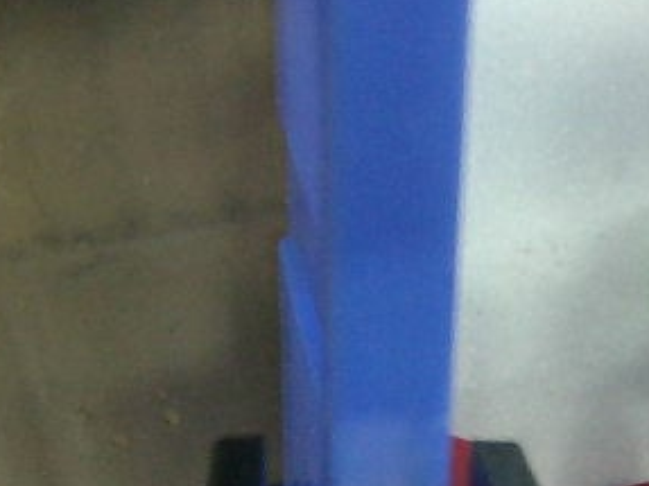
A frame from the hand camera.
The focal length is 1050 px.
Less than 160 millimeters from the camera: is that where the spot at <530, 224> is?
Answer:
no
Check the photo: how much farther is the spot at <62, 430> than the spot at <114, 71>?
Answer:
35 millimeters
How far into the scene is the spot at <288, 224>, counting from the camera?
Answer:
232 millimeters
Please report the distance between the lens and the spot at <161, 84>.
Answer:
214 millimeters
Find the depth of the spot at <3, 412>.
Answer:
242 millimeters
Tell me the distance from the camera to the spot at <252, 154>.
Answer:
224 millimeters
